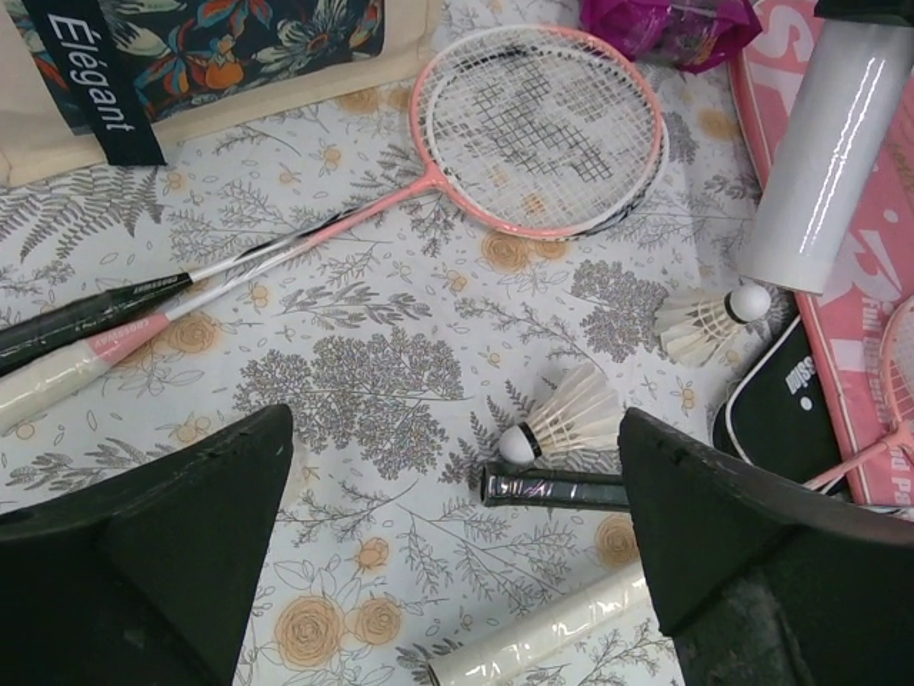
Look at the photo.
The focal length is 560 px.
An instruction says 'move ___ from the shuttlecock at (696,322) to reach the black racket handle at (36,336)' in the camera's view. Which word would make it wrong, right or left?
right

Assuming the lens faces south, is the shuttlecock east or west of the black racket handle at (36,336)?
west

